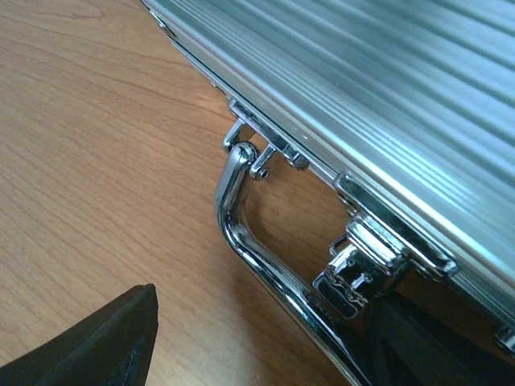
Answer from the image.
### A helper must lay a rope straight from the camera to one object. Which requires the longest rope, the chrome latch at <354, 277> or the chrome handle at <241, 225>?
The chrome handle

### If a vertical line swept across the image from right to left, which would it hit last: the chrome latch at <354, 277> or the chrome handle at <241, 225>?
The chrome handle

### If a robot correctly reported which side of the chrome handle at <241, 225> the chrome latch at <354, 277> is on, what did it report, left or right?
Right

